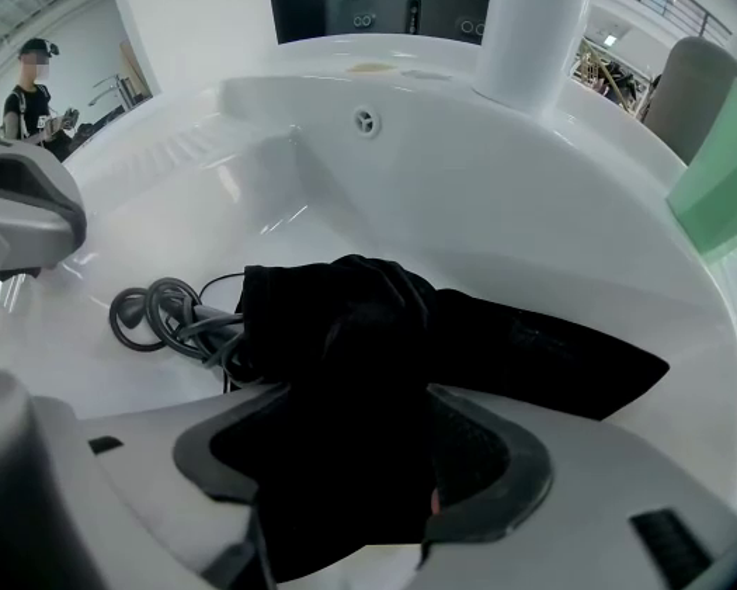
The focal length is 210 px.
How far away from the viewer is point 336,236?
222 millimetres

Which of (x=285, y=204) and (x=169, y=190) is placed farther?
(x=285, y=204)

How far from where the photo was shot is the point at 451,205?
0.140 meters

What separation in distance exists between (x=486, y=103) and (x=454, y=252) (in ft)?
0.354

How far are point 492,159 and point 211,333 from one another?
0.214m

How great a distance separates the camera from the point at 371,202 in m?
0.187

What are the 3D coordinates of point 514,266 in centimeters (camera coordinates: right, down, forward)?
(10.6, -1.9, 13.6)

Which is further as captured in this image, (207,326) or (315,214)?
(315,214)

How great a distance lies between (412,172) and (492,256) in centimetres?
8.7

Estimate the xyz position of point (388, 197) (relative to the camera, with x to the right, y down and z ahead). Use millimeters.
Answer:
(18, -84, 171)

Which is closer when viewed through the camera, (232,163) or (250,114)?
(232,163)

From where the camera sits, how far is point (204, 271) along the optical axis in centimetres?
18.1

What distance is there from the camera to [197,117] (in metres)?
0.193

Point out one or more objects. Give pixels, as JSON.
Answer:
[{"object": "person", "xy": [40, 94]}, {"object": "bag", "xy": [469, 340]}, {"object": "coiled grey cord", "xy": [159, 316]}]

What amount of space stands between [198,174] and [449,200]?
21.5 cm

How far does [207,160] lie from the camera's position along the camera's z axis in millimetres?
144

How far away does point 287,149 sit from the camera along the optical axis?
0.613 feet

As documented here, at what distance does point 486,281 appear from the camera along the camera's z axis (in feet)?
0.525
